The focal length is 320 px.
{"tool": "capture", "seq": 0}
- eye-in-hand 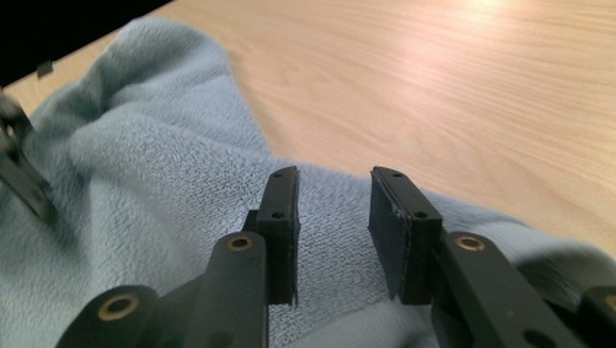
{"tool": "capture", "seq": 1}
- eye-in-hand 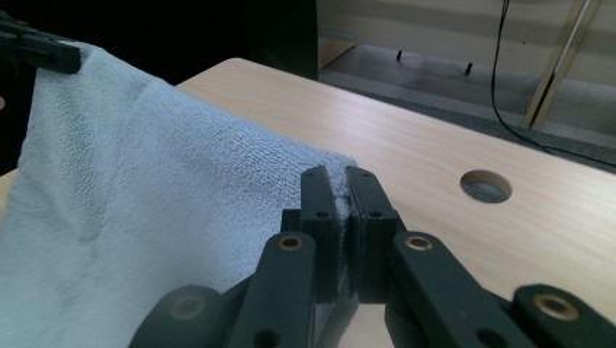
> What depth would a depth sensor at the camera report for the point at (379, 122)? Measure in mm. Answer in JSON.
{"result_mm": 440}
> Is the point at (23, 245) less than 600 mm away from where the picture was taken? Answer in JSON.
{"result": true}
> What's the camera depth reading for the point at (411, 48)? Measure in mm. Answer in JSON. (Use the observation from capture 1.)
{"result_mm": 1420}
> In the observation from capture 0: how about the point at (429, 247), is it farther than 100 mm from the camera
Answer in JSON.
{"result": false}
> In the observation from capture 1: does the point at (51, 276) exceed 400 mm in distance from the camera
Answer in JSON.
{"result": false}
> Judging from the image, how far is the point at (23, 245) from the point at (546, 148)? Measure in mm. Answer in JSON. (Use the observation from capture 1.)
{"result_mm": 1570}
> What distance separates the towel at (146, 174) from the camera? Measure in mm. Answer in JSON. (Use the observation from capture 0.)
{"result_mm": 180}
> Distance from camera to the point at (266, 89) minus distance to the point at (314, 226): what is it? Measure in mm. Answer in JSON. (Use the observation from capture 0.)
{"result_mm": 121}
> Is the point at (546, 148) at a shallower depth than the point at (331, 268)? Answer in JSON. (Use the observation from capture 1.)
{"result": false}
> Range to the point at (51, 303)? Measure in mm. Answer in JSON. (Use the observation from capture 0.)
{"result_mm": 172}
